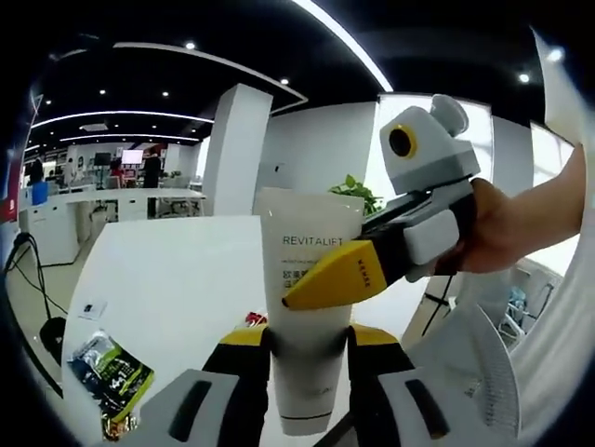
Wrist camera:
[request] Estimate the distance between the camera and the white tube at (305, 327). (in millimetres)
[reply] 88 mm
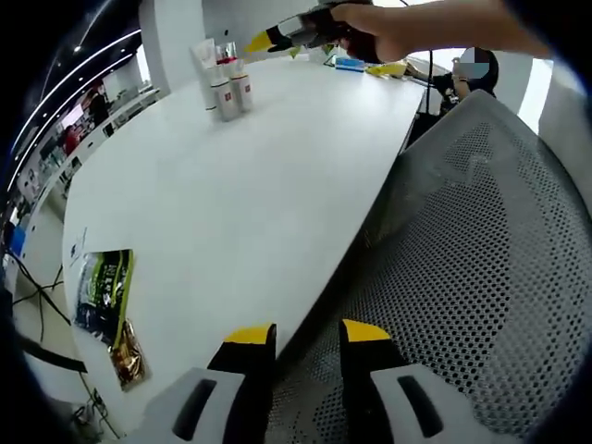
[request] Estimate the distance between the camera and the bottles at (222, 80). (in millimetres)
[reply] 244 mm
